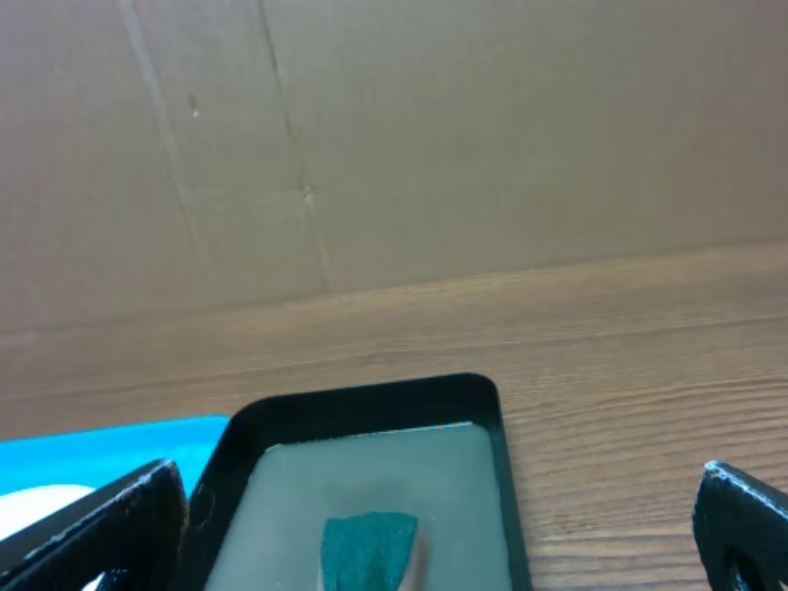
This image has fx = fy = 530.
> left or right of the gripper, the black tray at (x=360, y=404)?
left
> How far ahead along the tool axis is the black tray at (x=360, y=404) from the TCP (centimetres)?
about 24.3 cm
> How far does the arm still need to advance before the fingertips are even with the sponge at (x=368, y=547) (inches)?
about 4.6 in
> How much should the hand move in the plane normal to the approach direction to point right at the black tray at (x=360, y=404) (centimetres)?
left 5.7 cm, down 16.0 cm
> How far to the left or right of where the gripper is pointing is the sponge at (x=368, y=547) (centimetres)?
left 3.5 cm
